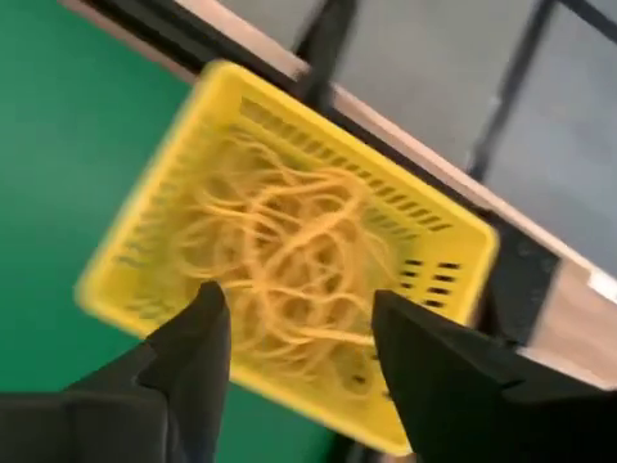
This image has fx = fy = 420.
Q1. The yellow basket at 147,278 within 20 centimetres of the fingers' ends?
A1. Yes

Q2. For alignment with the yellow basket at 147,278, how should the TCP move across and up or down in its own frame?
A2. 6.8 centimetres to the left; 3.5 centimetres down

